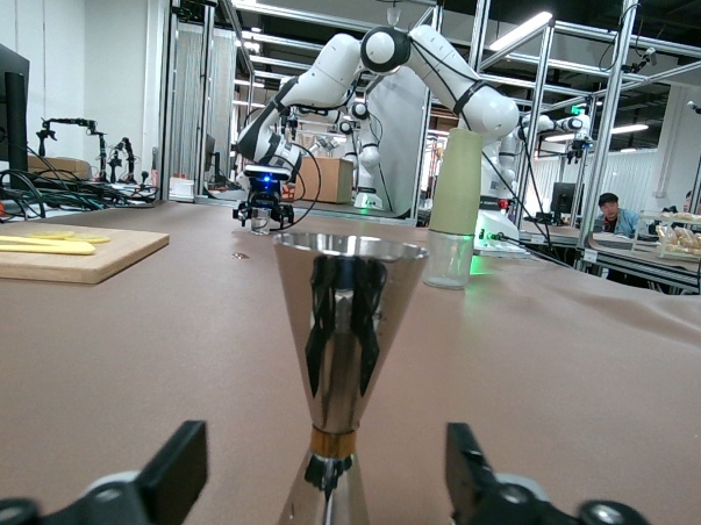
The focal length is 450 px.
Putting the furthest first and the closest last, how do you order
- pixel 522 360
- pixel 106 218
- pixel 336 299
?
pixel 106 218 → pixel 522 360 → pixel 336 299

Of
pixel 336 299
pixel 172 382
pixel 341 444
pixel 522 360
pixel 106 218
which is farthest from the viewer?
pixel 106 218

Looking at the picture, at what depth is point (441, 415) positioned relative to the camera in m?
0.278

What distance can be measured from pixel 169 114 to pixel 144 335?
5.173 ft

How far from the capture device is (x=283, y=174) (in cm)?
112.7

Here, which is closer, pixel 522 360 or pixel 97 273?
pixel 522 360

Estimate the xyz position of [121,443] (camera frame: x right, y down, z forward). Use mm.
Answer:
(-109, 86, 215)

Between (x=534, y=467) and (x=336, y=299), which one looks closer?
(x=336, y=299)

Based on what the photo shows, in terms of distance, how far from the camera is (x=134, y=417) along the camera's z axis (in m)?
0.239

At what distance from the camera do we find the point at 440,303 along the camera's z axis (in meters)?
0.578

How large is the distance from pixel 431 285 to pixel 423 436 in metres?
0.449

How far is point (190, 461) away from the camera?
5.41 inches

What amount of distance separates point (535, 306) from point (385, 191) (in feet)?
8.712

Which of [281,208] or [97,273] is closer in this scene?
[97,273]

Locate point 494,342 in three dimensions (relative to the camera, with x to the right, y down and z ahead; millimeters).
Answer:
(141, 78, 437)

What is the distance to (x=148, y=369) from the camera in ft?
0.970

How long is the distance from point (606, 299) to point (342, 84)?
2.822ft

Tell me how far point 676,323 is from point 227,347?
55.4cm

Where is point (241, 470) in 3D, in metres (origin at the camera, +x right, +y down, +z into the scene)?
(-0.050, 0.095, 0.204)

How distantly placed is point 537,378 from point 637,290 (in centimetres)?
58.4

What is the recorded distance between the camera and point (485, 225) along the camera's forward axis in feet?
3.824

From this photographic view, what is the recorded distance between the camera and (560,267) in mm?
1056

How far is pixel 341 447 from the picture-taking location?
0.471 feet
